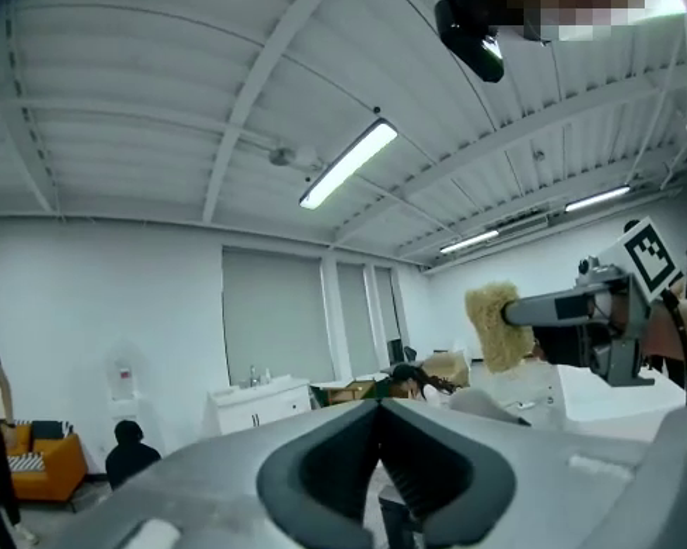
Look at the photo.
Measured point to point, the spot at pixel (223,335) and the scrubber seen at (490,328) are 270 cm apart.
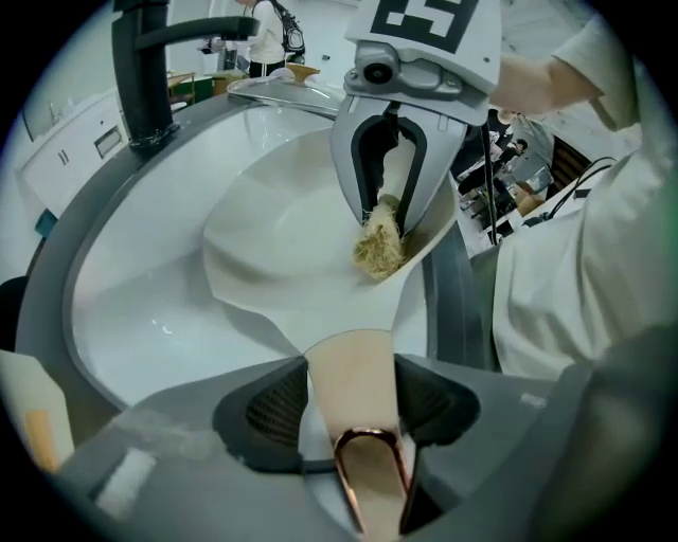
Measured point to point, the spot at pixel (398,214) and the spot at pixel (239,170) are 28 cm apart.
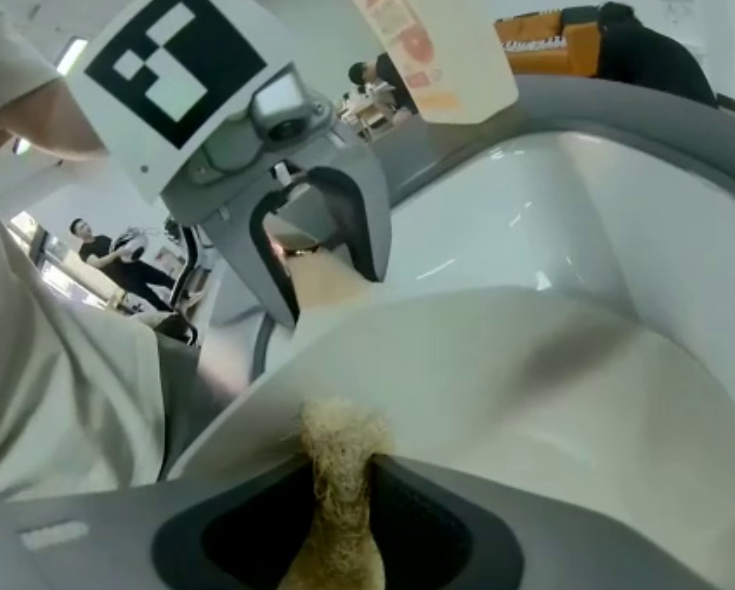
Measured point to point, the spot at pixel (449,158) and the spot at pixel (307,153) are 14 cm apart.
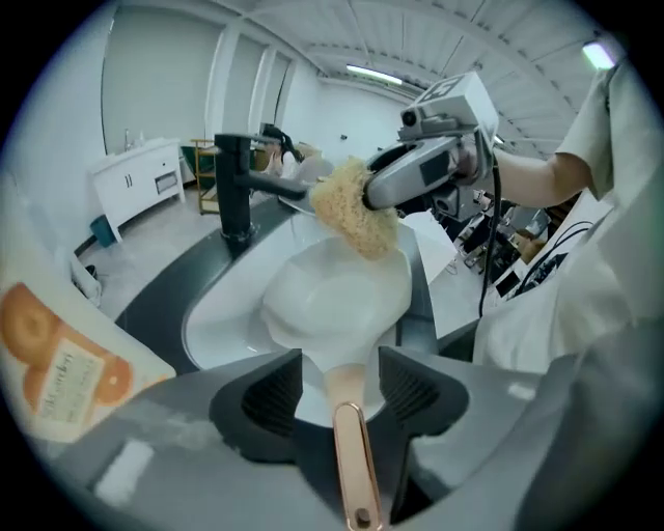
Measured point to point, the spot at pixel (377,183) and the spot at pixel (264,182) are 19 cm apart.
